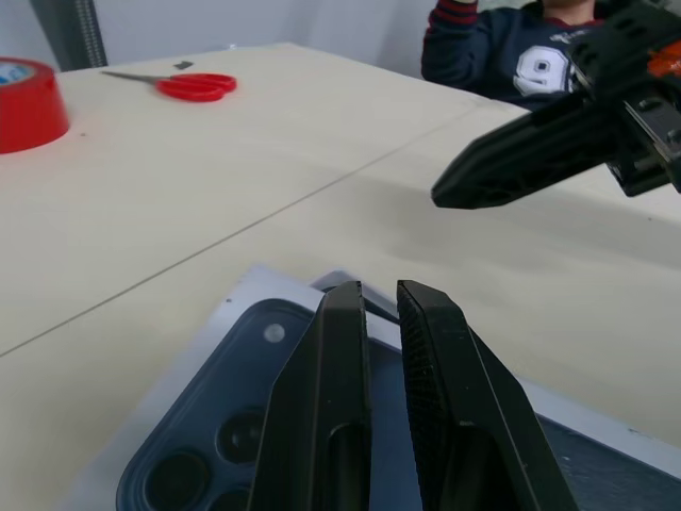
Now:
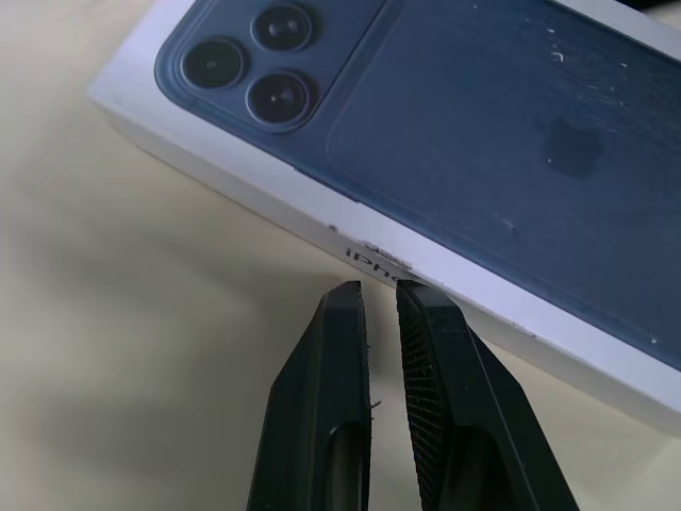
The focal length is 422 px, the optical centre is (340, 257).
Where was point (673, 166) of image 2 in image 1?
out of view
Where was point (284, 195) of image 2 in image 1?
out of view
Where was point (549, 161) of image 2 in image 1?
out of view
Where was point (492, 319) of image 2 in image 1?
out of view
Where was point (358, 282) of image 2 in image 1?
on the gripper
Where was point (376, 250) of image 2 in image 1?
out of view
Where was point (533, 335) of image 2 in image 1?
out of view
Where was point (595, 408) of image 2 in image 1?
out of view
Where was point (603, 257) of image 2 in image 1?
out of view
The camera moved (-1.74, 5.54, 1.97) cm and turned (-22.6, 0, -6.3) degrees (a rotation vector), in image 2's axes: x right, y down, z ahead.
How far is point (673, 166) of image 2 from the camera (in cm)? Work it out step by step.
Same point in image 1: out of view, so can't triangulate
Depth by eye ≈ 10.1 cm
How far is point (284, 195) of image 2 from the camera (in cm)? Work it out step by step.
Same point in image 1: out of view, so can't triangulate
Depth by eye ≈ 9.5 cm
